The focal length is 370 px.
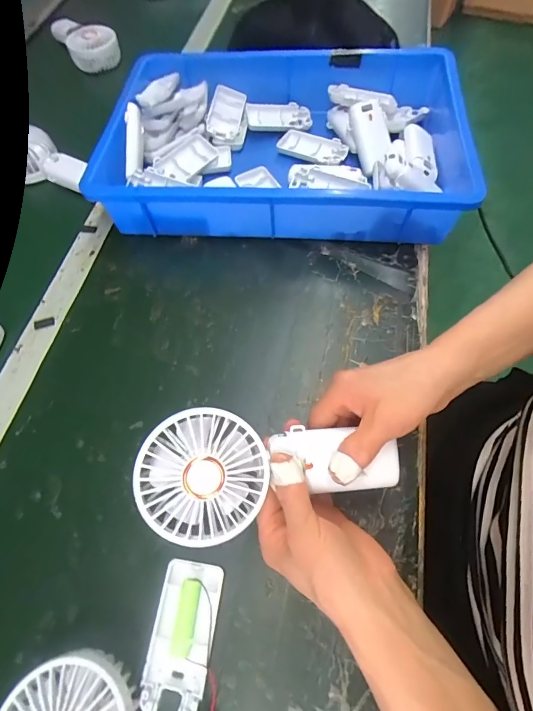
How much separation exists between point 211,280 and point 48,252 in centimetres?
37.1

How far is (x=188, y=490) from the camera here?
237mm

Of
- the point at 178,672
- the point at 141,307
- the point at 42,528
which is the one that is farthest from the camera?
the point at 141,307

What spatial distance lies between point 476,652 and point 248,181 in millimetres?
542

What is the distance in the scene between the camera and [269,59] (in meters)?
0.53

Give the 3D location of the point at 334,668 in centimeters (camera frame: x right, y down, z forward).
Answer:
(5.0, 22.8, 27.1)

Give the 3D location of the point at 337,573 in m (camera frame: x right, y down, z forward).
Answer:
(0.042, 0.129, 0.219)

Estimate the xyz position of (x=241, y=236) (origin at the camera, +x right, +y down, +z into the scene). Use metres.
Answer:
(-0.031, -0.148, 0.463)

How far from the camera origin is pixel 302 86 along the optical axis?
538mm

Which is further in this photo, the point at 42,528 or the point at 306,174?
the point at 306,174

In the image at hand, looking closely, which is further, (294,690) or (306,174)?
(306,174)

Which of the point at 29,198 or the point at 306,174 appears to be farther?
the point at 29,198

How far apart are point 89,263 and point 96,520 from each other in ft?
1.00

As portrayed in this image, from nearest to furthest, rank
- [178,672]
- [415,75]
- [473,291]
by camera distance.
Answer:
[178,672], [415,75], [473,291]

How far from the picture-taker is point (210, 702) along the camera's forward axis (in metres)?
0.26

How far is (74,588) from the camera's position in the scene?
302 millimetres

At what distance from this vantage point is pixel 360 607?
216 millimetres

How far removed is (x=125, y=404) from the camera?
1.237 ft

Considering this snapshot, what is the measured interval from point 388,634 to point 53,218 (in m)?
0.69

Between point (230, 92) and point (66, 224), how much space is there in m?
0.34

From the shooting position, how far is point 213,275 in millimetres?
447

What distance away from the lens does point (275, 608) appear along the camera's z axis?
0.938 ft

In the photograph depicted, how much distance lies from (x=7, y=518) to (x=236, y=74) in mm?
628
